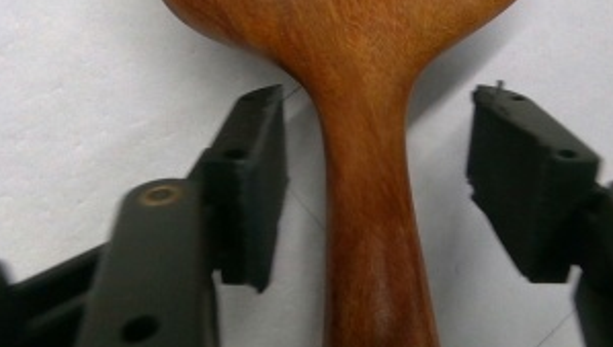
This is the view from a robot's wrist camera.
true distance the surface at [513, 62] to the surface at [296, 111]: 2.4 inches
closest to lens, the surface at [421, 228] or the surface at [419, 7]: the surface at [419, 7]
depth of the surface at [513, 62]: 4.5 inches
